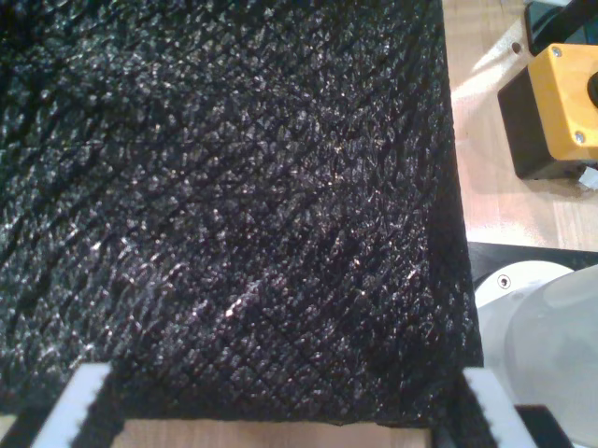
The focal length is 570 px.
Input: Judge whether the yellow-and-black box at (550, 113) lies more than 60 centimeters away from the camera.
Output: no
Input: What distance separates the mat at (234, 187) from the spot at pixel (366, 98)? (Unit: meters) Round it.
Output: Estimated: 0.08 meters.
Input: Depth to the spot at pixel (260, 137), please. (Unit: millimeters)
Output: I'd say 242 millimeters.
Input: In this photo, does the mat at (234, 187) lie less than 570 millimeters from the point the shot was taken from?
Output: yes
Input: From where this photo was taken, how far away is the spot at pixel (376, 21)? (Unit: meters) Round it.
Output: Looks like 0.29 meters.
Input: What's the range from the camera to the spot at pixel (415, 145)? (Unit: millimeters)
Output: About 269 millimeters.
